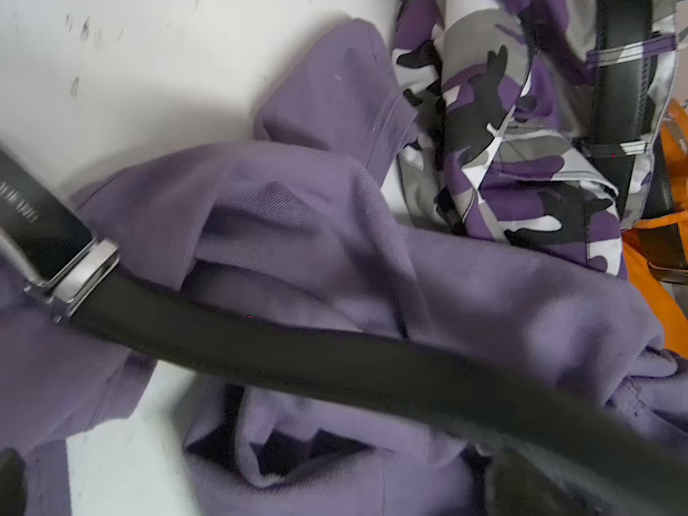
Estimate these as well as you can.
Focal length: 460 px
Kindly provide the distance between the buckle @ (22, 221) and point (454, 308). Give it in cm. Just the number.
27.1
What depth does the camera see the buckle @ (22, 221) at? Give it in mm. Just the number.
156
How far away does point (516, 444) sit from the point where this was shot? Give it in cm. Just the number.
18.7
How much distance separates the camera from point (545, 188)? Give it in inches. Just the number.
15.6
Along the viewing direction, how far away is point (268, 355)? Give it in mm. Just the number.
186
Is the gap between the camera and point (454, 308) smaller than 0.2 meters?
No
